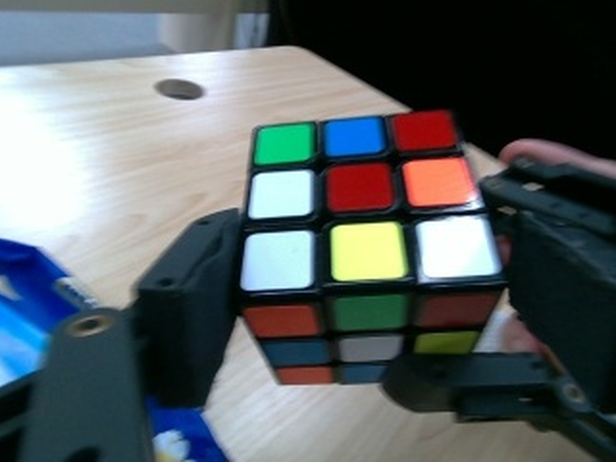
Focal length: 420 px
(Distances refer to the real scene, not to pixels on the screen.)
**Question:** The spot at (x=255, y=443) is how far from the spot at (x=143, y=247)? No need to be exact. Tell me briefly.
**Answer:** 14 centimeters

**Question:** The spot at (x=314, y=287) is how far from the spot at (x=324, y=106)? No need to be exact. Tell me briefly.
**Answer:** 44 centimeters

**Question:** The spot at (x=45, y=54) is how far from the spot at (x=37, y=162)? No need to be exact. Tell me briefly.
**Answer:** 143 centimeters

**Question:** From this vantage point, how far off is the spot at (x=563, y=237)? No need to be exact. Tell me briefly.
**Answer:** I'd estimate 8 centimeters.

